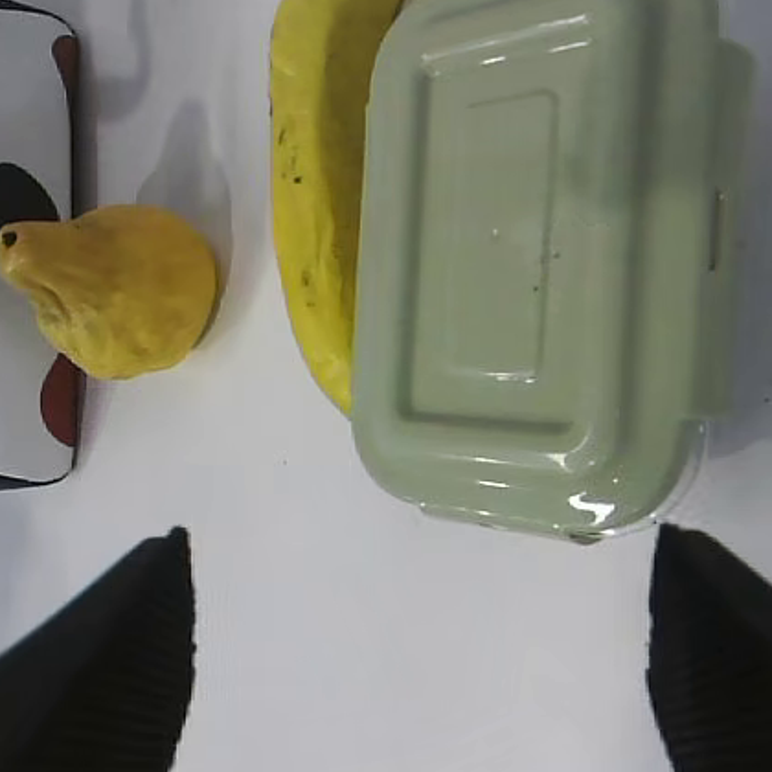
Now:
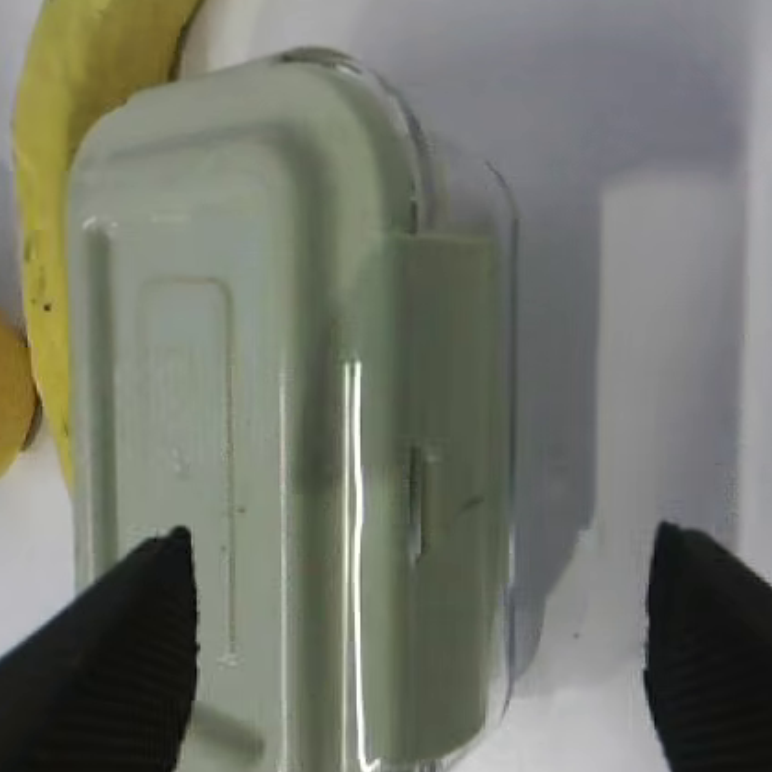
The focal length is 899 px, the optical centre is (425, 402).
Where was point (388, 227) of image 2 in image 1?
[705, 33]
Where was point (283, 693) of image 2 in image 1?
[594, 380]
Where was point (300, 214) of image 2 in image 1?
[638, 25]
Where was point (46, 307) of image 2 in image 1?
[297, 180]
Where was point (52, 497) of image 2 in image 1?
[221, 383]
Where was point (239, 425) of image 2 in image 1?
[561, 190]
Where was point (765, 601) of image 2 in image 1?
on the gripper
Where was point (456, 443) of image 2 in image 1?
[734, 198]
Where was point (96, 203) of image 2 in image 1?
[422, 51]
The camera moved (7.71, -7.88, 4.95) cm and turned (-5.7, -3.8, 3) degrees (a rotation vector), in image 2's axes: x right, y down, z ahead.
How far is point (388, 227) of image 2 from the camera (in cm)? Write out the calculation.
Match in image 1: (705, 33)
Lens distortion: small
Without the rotation = (705, 33) rotated by (5.7, 3.8, -3) degrees = (764, -104)
Parallax in x = 764 − 388 = 376 px
Pixels from centre = 764 − 425 = 339 px
Depth = (focal length × move right − pixels from centre × move ahead) ÷ parallax = (899 × 7.71 − 339 × 4.95) ÷ 376 = (6931.29 − 1678.05) ÷ 376 = 5253.24 ÷ 376 = 14.0 cm
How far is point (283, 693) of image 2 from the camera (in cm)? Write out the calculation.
Match in image 1: (594, 380)
Lens distortion: small
Without the rotation = (594, 380) rotated by (5.7, 3.8, -3) degrees = (654, 278)
Parallax in y = 278 − 693 = -415 px
Pixels from centre = 278 − 402 = -124 px
Depth = (focal length × move down − pixels from centre × move ahead) ÷ parallax = (899 × (-7.88) − (-124) × 4.95) ÷ (-415) = (-7084.12 − (-613.8)) ÷ (-415) = -6470.32 ÷ (-415) = 15.6 cm
